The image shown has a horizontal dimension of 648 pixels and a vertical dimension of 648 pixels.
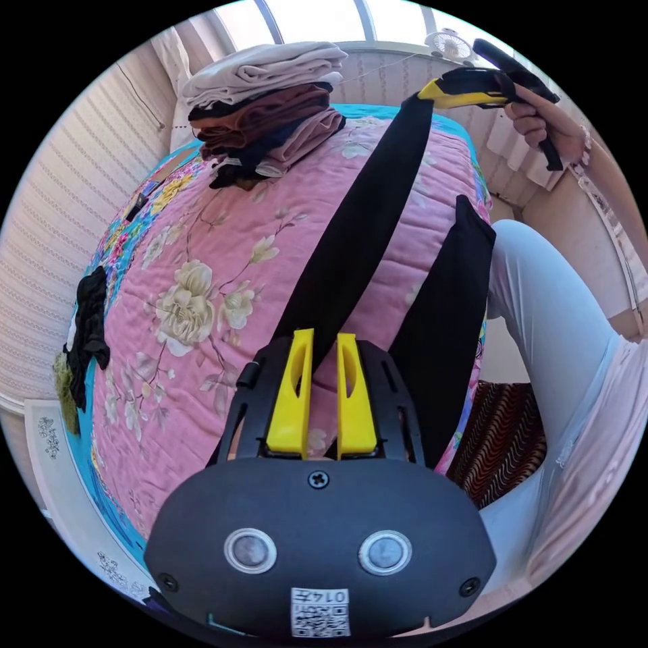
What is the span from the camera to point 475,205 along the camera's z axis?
0.25 m

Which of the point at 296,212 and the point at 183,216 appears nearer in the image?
the point at 296,212

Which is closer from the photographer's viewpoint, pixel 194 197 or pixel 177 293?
pixel 177 293

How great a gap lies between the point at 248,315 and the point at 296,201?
0.713 feet

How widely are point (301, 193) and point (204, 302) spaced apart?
0.843 feet

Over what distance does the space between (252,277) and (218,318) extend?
81 millimetres

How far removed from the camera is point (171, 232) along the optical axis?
0.35 meters

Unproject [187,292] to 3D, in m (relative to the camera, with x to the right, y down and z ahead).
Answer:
(-0.255, -0.070, 0.288)

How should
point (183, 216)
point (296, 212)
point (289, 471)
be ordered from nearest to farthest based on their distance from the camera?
point (289, 471)
point (296, 212)
point (183, 216)

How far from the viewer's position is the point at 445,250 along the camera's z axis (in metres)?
0.22

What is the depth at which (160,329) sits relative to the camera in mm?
285

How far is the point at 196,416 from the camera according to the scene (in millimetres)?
232

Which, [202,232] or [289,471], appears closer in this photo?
[289,471]

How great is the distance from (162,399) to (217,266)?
0.26m

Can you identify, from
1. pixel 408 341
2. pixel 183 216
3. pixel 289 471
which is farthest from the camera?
pixel 183 216

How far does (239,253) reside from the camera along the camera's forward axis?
0.28 metres

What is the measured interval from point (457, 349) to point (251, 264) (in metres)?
0.31

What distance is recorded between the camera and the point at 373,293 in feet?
0.73

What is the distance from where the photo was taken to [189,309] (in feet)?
0.92

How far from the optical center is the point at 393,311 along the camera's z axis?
0.707 ft

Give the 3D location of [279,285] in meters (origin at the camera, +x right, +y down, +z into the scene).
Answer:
(-0.064, -0.062, 0.248)

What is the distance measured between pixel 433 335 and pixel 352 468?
0.19 meters

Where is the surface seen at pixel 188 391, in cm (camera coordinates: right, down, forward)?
(-22.0, 9.6, 24.6)
